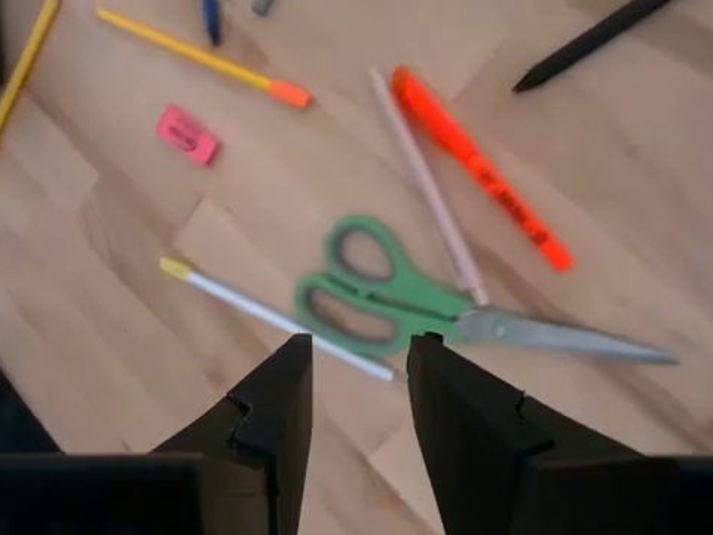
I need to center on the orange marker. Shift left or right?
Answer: right
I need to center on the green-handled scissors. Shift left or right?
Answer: right
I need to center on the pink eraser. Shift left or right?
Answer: left
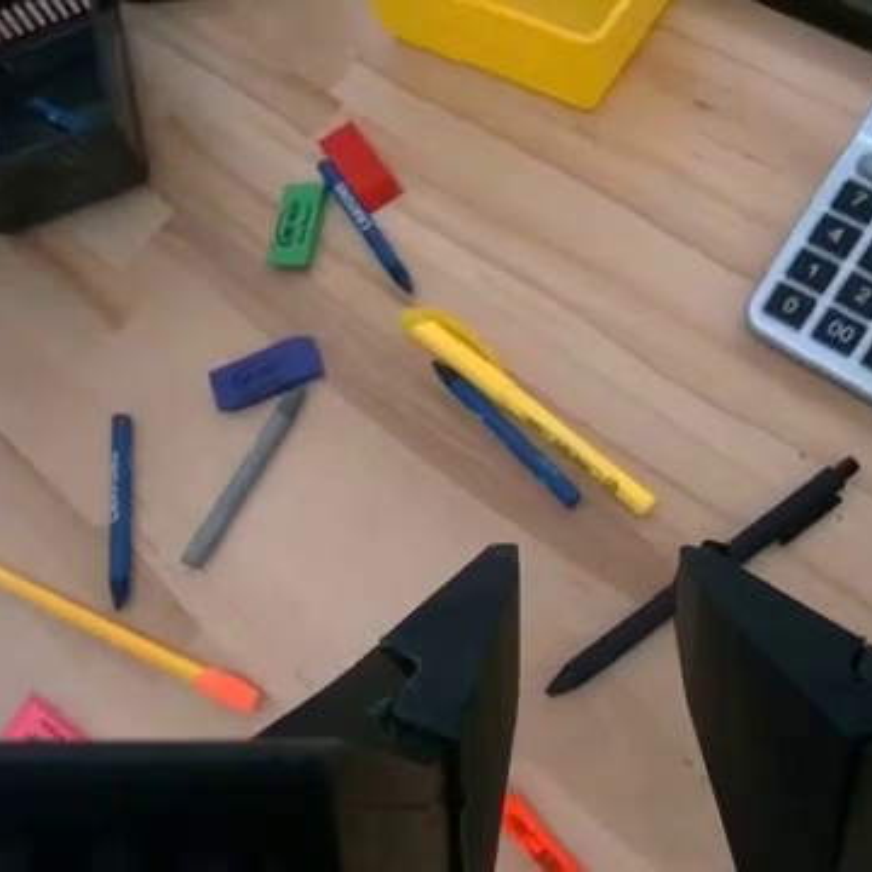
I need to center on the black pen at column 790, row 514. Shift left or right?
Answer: right
